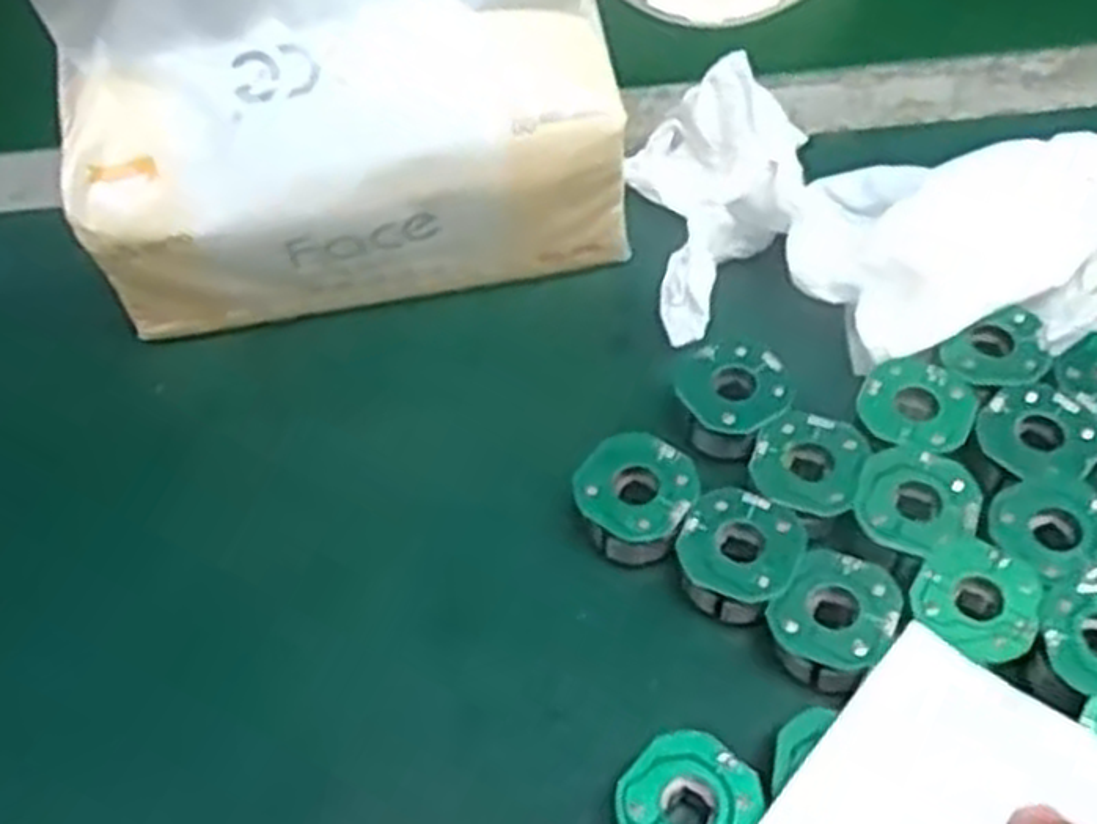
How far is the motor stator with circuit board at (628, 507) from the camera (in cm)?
31.5
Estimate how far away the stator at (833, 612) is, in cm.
28.8
